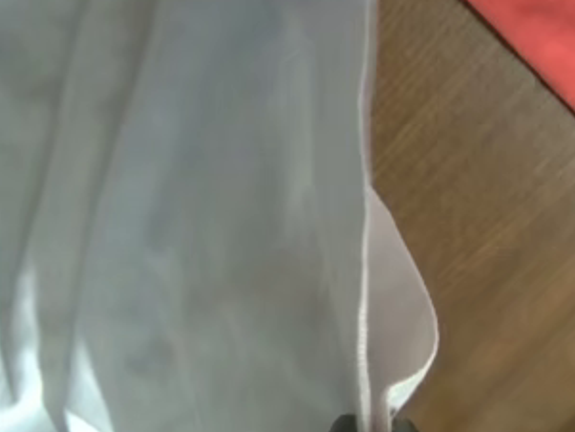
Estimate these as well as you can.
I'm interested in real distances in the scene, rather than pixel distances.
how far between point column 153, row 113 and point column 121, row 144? 1.6 centimetres
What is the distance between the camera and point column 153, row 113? 20.4 centimetres
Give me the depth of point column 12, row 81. 20.4 centimetres
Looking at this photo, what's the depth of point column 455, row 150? 21.3 centimetres
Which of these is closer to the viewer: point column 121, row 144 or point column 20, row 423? point column 121, row 144
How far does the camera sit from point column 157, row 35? 19.2 centimetres
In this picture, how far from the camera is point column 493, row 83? 20.0 centimetres
